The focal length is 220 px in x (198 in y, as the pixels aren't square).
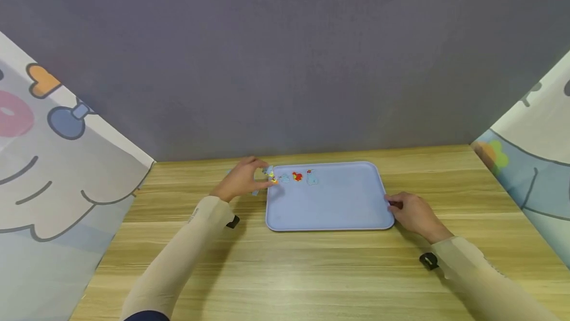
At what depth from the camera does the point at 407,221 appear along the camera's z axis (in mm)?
434

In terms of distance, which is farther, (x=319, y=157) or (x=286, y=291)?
(x=319, y=157)

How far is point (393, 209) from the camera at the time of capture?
0.502 metres

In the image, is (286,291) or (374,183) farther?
(374,183)

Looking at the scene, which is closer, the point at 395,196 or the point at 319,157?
the point at 395,196

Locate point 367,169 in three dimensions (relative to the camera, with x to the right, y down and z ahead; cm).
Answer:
(23.1, 2.8, 61.9)

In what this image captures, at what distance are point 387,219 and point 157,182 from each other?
26.24 inches

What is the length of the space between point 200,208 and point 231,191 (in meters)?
0.073

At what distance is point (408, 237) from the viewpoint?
0.487 m

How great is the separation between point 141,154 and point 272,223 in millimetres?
483

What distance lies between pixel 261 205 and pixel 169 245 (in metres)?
0.246

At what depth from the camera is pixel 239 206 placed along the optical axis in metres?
0.583

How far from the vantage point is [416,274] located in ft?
1.437

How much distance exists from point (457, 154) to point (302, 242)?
1.678ft

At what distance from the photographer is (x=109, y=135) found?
0.570 metres

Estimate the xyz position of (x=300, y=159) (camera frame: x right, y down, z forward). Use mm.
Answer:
(49, -2, 710)

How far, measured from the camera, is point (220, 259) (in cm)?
49.7

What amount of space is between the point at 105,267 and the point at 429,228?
719mm

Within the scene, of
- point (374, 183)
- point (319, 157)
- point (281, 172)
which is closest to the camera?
point (374, 183)

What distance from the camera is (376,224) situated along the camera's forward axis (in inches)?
19.91

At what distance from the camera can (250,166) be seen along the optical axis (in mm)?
501

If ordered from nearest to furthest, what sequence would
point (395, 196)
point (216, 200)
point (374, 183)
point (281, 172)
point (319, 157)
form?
point (216, 200)
point (395, 196)
point (374, 183)
point (281, 172)
point (319, 157)

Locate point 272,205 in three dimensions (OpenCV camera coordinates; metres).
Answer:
(-0.033, 0.133, 0.578)
